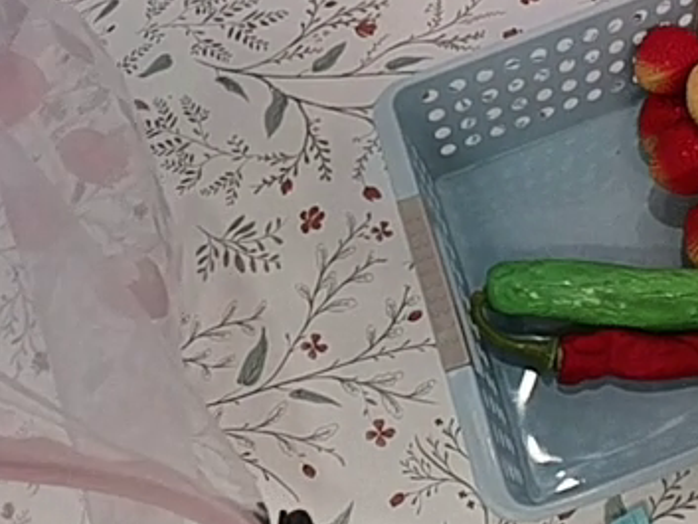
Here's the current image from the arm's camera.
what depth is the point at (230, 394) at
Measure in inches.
Approximately 14.7 in.
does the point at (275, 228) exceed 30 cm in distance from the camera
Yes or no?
Yes.
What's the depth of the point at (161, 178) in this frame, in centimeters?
Approximately 45.4 cm.
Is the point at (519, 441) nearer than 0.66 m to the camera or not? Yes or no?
Yes.
